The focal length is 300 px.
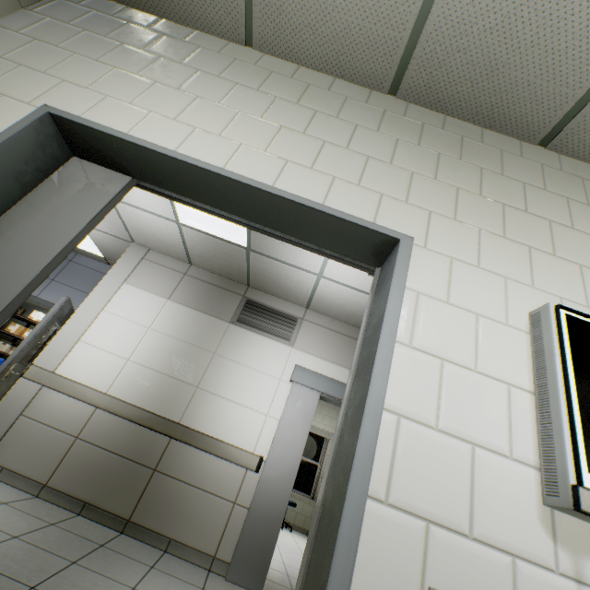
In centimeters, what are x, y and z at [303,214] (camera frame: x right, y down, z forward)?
(4, -38, 139)

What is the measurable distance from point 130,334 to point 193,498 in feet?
7.36

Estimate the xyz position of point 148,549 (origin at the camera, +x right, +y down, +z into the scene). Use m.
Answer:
(-1.48, 2.58, 2.98)

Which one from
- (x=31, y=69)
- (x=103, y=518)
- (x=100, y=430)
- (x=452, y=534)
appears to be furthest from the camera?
(x=100, y=430)

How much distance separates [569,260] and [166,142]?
2.03m

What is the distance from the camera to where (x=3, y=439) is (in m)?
3.37

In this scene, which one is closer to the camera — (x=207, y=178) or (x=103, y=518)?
(x=207, y=178)

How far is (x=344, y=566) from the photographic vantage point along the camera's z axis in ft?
2.46

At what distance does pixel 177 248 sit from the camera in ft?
14.7

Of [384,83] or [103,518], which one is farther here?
[103,518]

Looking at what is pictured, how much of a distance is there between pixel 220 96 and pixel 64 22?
114 cm

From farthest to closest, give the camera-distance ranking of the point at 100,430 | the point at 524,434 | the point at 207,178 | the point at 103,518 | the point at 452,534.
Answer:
the point at 100,430
the point at 103,518
the point at 207,178
the point at 524,434
the point at 452,534

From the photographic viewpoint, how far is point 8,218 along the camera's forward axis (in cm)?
137

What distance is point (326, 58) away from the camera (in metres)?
1.87

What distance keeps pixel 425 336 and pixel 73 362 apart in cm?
443

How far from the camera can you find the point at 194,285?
15.2 feet

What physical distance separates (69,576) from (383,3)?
4.13 m

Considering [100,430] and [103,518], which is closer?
[103,518]

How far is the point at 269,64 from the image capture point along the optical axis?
191 centimetres

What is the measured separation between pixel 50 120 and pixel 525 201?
246 centimetres

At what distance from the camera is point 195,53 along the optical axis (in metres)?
1.85

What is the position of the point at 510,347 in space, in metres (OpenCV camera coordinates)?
(0.83, 0.20, 1.14)

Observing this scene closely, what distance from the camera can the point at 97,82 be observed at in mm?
1573
